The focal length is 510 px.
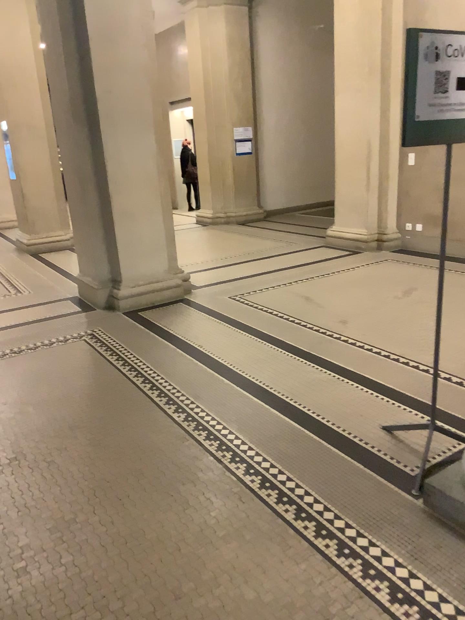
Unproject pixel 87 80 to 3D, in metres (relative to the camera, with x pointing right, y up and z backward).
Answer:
(-1.31, 2.03, -4.68)

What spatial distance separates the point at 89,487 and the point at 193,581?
77 centimetres

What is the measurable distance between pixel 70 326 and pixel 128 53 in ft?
8.26

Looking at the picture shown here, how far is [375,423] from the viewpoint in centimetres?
272

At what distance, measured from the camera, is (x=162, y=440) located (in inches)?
107

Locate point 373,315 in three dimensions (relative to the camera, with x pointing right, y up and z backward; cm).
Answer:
(119, -10, -433)

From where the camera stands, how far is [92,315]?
4.93 meters

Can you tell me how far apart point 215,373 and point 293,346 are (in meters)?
0.69

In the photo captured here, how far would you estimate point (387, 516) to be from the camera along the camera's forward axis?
2066 mm

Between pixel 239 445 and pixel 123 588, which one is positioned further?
pixel 239 445

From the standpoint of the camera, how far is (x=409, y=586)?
174 cm

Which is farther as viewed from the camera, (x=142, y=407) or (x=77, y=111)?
(x=77, y=111)

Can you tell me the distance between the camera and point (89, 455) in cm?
262

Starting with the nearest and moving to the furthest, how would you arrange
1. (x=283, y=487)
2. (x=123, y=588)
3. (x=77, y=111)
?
(x=123, y=588) → (x=283, y=487) → (x=77, y=111)

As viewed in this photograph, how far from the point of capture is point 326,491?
2.23 m

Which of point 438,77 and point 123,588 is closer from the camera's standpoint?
point 123,588

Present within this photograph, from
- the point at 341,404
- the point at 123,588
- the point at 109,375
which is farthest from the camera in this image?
the point at 109,375

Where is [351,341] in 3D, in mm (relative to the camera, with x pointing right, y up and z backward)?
(895, -286, -3842)

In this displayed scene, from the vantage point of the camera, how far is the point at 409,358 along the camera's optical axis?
346 cm

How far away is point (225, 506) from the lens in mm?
2182

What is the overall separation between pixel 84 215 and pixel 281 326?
2236mm

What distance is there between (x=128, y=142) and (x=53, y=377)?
94.1 inches

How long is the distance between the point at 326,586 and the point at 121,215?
3.94 m
